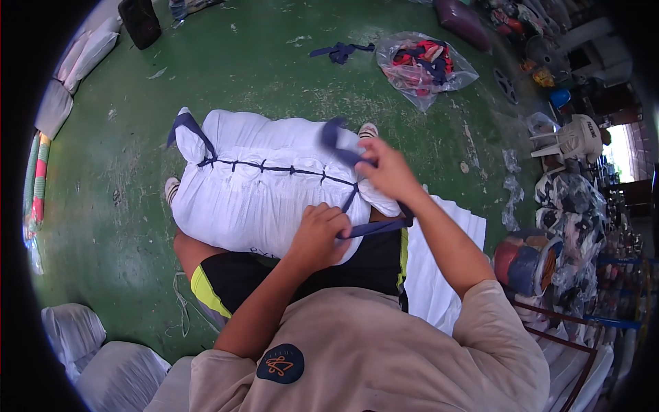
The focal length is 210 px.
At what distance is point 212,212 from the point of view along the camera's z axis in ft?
1.154

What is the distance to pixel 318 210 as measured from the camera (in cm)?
36.0

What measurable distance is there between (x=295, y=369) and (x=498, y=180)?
1862 mm

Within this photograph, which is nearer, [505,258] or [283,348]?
[283,348]

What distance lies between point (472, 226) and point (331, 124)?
3.744 ft

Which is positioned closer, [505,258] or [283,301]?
[283,301]

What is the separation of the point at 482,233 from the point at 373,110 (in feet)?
3.416

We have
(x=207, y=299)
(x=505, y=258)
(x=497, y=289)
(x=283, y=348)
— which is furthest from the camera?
(x=505, y=258)

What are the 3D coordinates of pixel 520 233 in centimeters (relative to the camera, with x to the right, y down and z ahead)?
(158.0, 19.6, 144.2)

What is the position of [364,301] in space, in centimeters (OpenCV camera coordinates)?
(3.0, 15.7, 34.4)

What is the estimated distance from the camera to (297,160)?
0.401 meters

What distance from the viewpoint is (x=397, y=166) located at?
33.7 centimetres

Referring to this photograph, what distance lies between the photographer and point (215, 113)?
38.1cm

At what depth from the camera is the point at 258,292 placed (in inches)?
11.71

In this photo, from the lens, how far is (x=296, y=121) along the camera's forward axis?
44.4cm

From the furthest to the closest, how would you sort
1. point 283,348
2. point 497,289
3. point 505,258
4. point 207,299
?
point 505,258 > point 207,299 > point 497,289 > point 283,348

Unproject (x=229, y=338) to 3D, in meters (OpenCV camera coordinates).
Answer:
(-0.175, 0.188, 0.236)

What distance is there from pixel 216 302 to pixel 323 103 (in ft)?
3.441

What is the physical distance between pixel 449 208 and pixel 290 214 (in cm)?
94.2

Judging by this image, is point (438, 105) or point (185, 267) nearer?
point (185, 267)

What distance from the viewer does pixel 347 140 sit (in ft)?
1.440

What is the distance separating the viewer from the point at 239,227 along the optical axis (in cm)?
36.7

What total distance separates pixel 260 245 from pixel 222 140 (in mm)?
244
